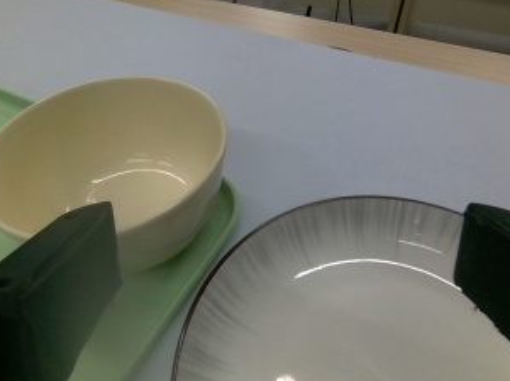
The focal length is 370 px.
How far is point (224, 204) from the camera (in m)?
0.231
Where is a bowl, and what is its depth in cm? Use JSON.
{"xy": [119, 141], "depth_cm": 23.7}
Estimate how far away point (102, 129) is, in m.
0.230
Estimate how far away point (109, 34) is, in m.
0.403
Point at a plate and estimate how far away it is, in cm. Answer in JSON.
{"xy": [332, 314], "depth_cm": 18.2}
